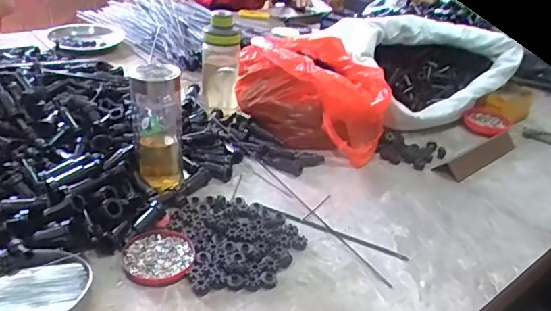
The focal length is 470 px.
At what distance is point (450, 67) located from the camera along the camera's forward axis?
1.00 metres

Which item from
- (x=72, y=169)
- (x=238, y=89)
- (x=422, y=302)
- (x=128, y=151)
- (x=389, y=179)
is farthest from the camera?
(x=238, y=89)

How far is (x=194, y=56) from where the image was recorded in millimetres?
1067

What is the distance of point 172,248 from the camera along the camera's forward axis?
22.03 inches

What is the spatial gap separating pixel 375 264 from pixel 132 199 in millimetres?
318

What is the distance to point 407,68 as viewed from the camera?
97.9cm

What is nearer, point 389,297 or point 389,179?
point 389,297

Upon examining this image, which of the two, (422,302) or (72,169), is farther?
(72,169)

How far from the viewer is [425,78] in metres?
0.98

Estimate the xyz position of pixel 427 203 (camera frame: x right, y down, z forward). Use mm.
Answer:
(228, 73, 708)

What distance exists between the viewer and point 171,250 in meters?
0.56

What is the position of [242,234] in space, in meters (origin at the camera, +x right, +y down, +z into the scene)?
(-0.042, 0.099, 0.587)

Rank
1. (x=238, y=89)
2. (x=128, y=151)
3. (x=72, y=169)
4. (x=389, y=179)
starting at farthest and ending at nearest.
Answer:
(x=238, y=89) > (x=389, y=179) > (x=128, y=151) > (x=72, y=169)

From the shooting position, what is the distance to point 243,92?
861 mm

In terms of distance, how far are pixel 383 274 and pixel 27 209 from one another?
41.9cm

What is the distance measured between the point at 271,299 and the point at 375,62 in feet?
1.74

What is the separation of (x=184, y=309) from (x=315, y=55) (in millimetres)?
601

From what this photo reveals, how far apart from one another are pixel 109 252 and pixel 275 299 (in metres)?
0.20

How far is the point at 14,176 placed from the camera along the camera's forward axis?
58.1cm

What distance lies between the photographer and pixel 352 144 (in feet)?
2.63

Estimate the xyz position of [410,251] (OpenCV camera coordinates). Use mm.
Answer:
(173, 123, 601)

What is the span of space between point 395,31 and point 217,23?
0.39 m

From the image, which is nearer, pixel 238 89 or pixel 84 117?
pixel 84 117
